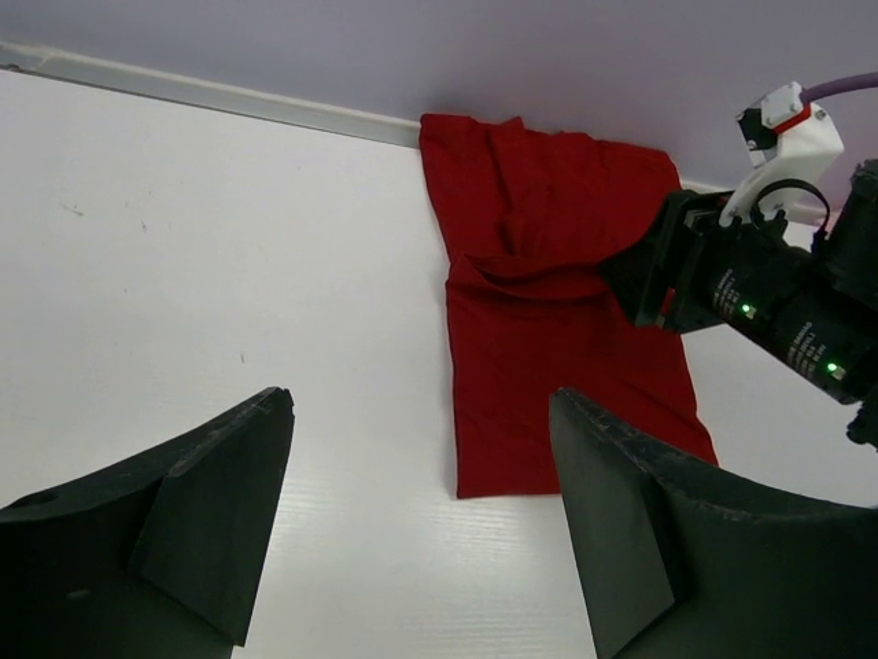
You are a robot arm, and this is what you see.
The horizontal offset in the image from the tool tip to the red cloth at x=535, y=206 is 9.9 cm right.
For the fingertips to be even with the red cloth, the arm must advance 35.2 cm.
